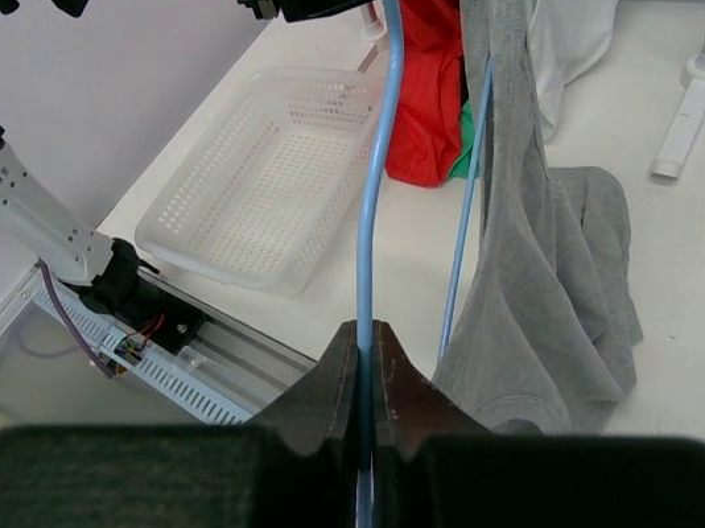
Judging from the image, how far is the spot at [132, 225] from the spot at [412, 343]?
A: 111.4 centimeters B: 55.5 centimeters
-> B
Nearer to camera: the spot at [141, 170], or the spot at [271, 215]?
A: the spot at [271, 215] B: the spot at [141, 170]
-> A
The spot at [437, 316] or the spot at [132, 225]: which one is nearer the camera?
A: the spot at [132, 225] B: the spot at [437, 316]
-> B
Need to know how much deeper the spot at [157, 248] is than the spot at [672, 251].
A: 13.0 centimeters B: 8.5 centimeters
-> A
Quick check: how far is the spot at [157, 248] from the spot at [271, 215]?
A: 11.9 centimeters B: 25.2 centimeters C: 8.2 centimeters D: 17.3 centimeters
-> D
